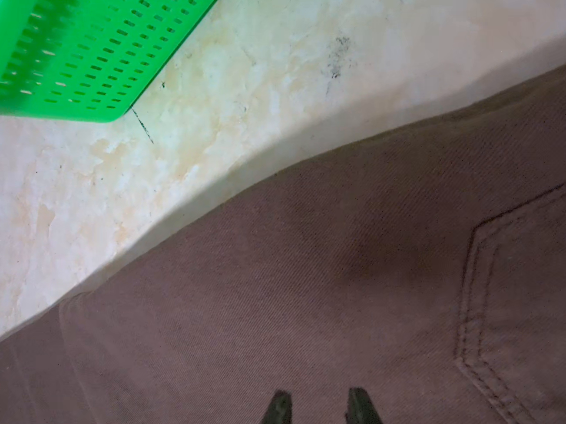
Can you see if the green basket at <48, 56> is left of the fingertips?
yes
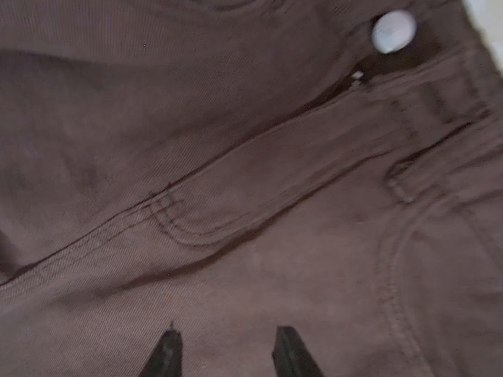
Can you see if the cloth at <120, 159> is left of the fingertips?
yes
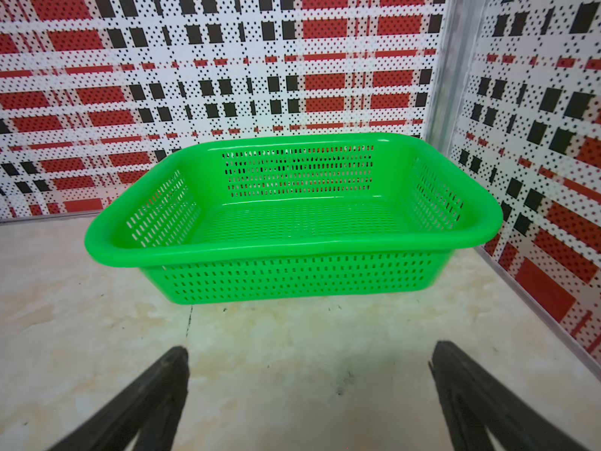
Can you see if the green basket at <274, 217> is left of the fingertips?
yes
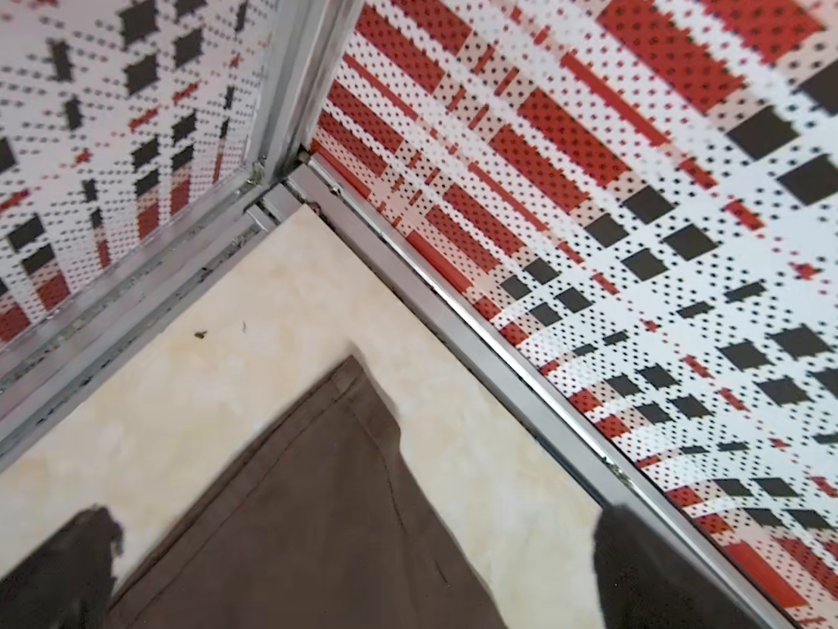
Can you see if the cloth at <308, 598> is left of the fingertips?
yes
